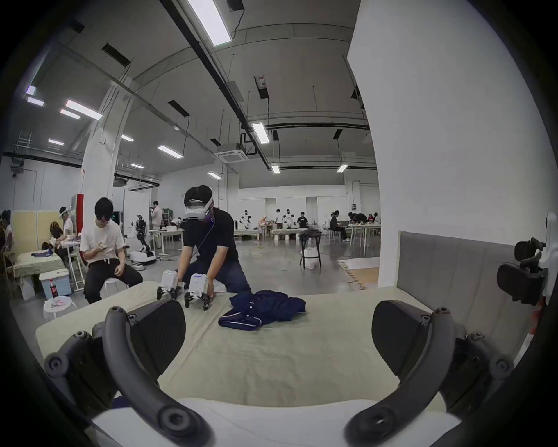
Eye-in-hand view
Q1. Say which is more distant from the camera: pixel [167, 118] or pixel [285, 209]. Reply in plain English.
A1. Farther: pixel [285, 209]

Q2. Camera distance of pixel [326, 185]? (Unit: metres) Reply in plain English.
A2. 8.87 metres, roughly.

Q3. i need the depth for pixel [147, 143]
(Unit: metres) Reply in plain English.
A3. It's about 6.18 metres away.

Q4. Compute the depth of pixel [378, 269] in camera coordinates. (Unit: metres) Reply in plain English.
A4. Pixel [378, 269] sits about 2.58 metres away.

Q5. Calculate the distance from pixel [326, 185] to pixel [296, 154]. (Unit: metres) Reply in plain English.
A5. Looks like 2.85 metres.

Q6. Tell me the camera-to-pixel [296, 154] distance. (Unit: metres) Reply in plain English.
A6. It's 9.76 metres away.

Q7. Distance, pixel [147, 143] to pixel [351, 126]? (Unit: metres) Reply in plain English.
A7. Approximately 9.38 metres.

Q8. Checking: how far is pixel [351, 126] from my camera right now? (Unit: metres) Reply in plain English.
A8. Close to 4.10 metres.

